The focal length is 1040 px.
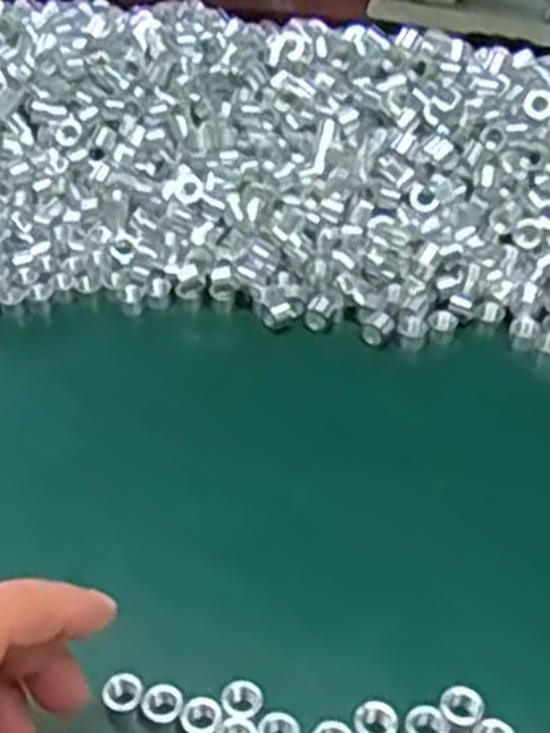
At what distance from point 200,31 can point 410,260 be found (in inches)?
6.21

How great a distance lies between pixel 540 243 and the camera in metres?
0.450

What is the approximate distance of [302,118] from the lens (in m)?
0.481

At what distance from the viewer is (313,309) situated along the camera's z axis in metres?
0.439

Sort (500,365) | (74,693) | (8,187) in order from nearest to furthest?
(74,693)
(500,365)
(8,187)

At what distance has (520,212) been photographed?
0.457m

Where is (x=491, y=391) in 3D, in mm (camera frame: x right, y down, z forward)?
(85, 10, 419)

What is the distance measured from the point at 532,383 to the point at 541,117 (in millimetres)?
125

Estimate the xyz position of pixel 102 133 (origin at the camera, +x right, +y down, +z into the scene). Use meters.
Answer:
(-0.082, -0.111, 0.493)

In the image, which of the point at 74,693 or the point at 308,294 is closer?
the point at 74,693

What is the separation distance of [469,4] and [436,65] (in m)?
0.122

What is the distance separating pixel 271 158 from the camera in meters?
0.475

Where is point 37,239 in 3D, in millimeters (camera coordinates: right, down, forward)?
(-108, -58, 468)

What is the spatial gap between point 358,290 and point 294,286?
0.027 m

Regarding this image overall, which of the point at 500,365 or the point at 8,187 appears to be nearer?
the point at 500,365

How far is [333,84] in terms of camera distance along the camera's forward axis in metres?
0.486

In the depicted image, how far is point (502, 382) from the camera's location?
1.385ft

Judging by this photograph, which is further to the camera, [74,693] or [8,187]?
[8,187]

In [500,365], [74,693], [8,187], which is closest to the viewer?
[74,693]

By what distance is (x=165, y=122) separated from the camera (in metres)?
0.489

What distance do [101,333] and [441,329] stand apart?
0.143 metres

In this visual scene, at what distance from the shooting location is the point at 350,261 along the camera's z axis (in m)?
0.450

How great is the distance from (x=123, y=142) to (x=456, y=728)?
1.021 feet
